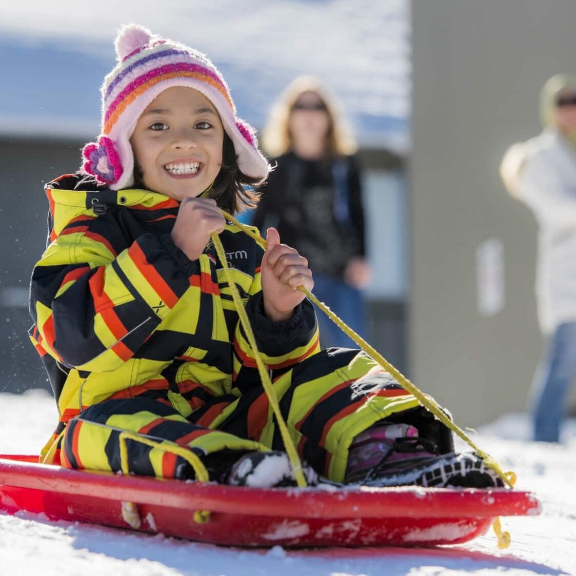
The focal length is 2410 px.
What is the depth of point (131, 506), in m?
2.50
